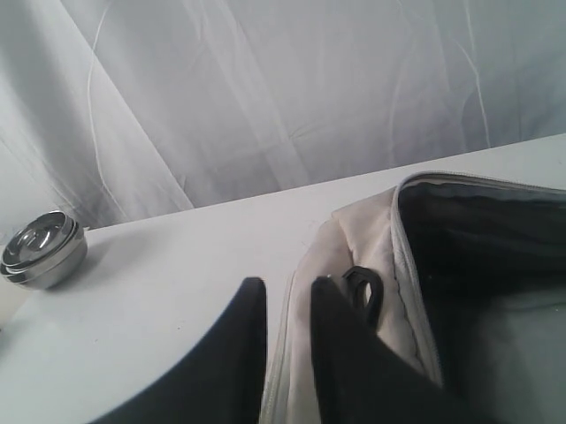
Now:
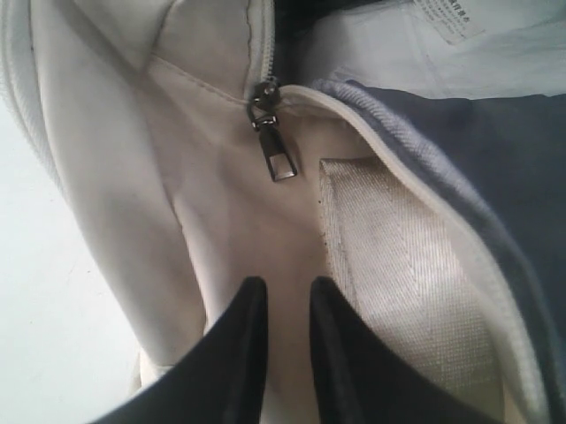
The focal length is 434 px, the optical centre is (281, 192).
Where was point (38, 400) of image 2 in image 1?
out of view
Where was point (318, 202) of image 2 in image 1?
out of view
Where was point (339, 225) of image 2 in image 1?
out of view
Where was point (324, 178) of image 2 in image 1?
out of view
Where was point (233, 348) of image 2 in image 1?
on the gripper
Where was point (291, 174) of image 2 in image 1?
out of view
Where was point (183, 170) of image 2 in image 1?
out of view
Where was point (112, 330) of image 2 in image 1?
out of view
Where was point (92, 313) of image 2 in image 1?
out of view
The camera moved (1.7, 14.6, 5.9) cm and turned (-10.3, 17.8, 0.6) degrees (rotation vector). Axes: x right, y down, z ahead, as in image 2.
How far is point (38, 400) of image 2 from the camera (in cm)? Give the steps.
Match in image 1: out of view, so can't triangulate
Depth by eye ≈ 22.9 cm
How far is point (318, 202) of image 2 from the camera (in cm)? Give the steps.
Match in image 1: out of view, so can't triangulate
Depth by eye ≈ 15.0 cm
